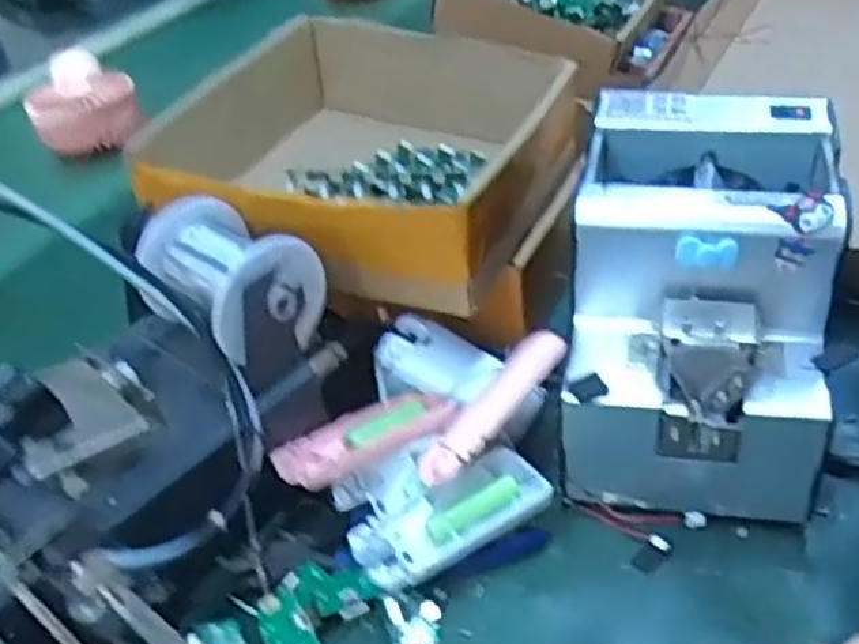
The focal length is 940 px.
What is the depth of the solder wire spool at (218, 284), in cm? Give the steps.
Opposite edges: (172, 202), (309, 347)
Actual size: about 9.9 cm
Size in pixels = sqrt((309 - 172)^2 + (347 - 202)^2) = 199 px
Depth = focal length * actual size / size in pixels = 940 * 9.9 / 199 = 46.8 cm
